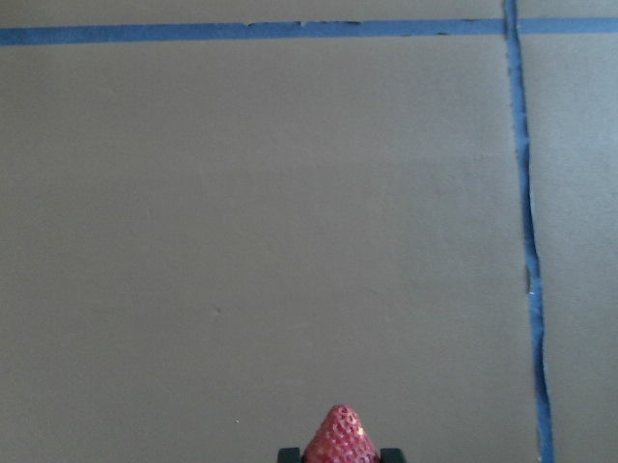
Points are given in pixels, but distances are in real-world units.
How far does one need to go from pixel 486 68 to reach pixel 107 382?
289mm

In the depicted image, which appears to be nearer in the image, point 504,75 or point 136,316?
point 136,316

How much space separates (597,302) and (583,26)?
180mm

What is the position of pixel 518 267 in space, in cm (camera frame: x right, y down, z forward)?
(13.0, 2.1, 28.1)

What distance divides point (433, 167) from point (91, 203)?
19.8 cm

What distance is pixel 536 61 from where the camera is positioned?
0.286 meters

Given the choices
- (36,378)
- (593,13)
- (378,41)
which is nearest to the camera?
(36,378)

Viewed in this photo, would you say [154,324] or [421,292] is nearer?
[154,324]

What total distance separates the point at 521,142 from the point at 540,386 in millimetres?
154

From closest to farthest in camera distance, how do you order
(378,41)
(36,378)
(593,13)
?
(36,378) < (378,41) < (593,13)

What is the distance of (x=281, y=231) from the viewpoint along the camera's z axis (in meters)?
0.260

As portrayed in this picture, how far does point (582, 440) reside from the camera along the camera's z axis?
284 millimetres

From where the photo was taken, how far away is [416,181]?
10.72 inches

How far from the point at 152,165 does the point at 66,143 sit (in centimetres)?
4.7

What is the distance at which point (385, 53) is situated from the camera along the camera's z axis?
0.890 ft

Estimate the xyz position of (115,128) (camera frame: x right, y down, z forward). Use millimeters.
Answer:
(-107, -58, 248)

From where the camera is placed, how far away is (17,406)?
0.238 meters

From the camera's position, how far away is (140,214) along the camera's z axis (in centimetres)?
24.9

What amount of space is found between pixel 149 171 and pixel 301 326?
0.123 meters

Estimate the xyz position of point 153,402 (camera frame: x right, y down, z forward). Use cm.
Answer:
(-8.6, 9.3, 24.7)

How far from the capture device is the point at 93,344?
244 millimetres

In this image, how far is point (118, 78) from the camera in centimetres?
24.9

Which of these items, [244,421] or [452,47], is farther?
[452,47]
